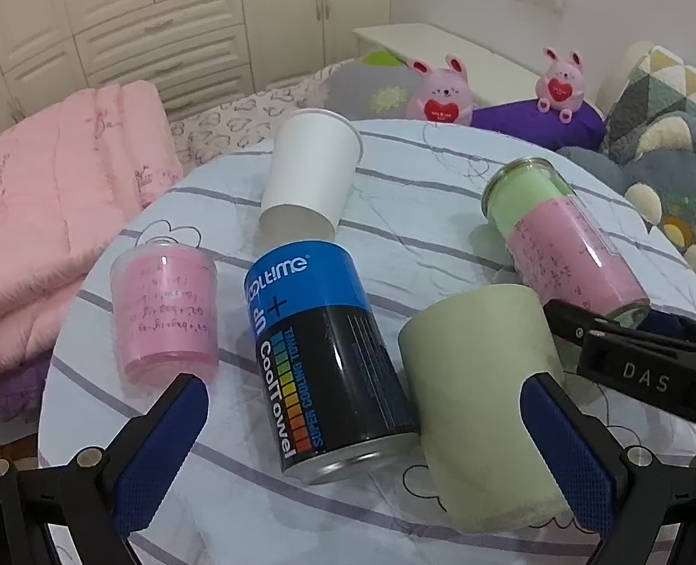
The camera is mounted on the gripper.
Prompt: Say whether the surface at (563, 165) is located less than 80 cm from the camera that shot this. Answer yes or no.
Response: yes

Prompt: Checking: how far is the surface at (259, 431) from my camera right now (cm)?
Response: roughly 19.2 cm

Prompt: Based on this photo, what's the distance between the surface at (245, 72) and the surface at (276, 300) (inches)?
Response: roughly 72.2 in

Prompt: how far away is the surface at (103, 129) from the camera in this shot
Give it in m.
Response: roughly 0.812 m

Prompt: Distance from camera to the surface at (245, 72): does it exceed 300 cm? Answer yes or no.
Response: no

